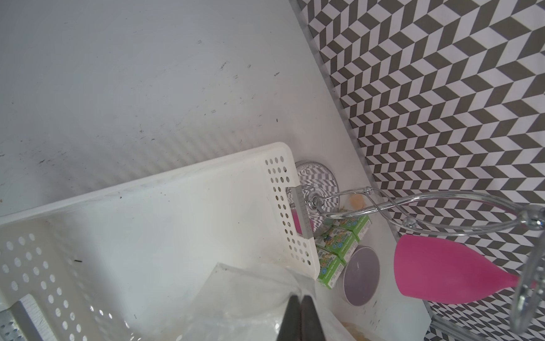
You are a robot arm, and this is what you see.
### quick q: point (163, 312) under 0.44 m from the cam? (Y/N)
Y

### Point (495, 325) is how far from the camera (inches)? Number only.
20.0

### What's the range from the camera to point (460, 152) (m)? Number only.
0.353

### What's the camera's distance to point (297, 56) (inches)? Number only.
17.7

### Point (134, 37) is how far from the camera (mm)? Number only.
308

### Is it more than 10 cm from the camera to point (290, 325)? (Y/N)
N

